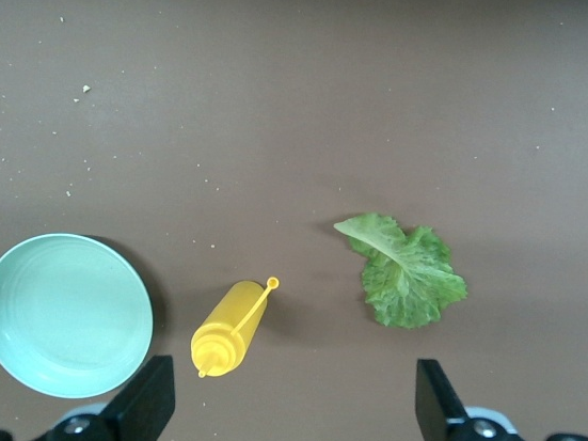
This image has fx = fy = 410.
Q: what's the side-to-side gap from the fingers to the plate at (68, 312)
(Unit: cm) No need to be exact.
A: 30 left
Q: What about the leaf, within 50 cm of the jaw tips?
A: yes
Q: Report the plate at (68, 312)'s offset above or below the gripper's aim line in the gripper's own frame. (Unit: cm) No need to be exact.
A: 9 down
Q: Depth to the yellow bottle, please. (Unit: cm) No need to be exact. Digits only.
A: 35
